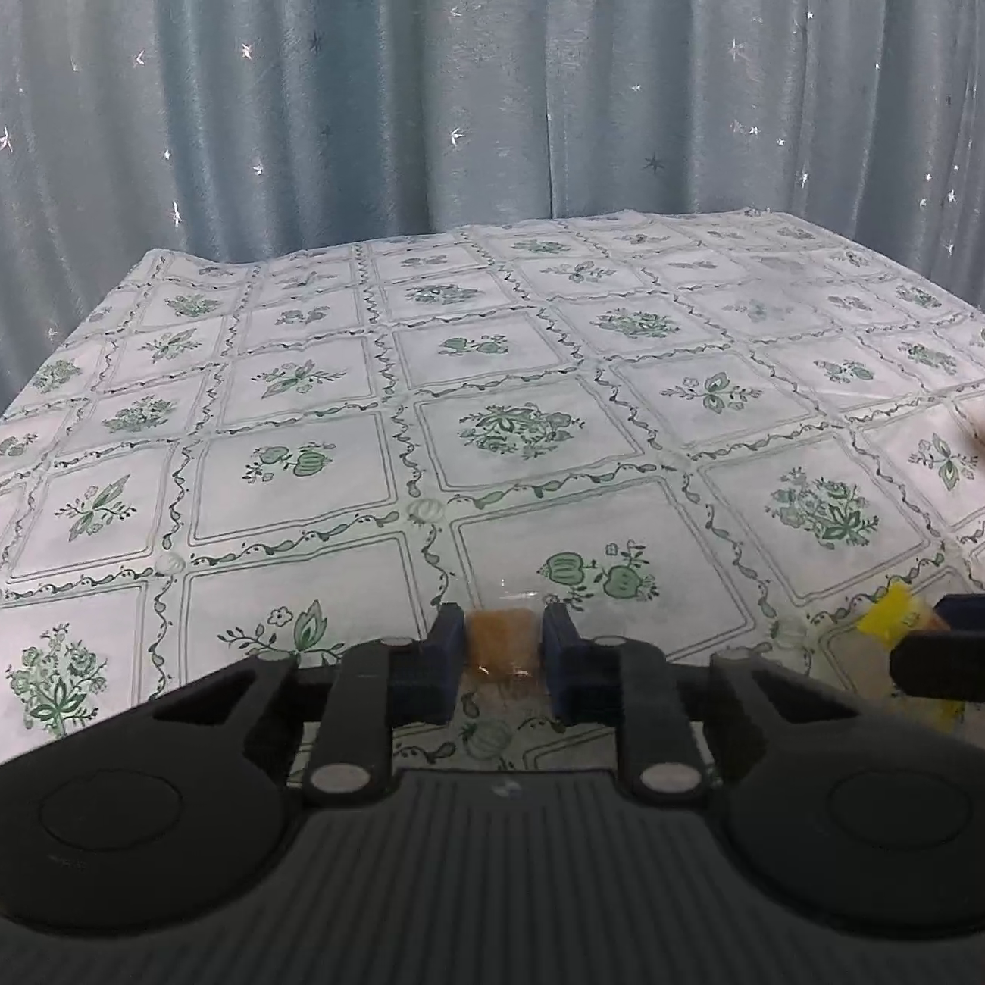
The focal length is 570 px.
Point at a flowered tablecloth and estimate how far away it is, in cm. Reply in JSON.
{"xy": [520, 379], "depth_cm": 28.5}
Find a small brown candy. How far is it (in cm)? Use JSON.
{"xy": [502, 645], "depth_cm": 15.2}
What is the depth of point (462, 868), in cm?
4.6
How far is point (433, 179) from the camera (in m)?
0.522
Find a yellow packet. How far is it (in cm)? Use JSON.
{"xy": [889, 614], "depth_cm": 13.7}
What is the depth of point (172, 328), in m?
0.365
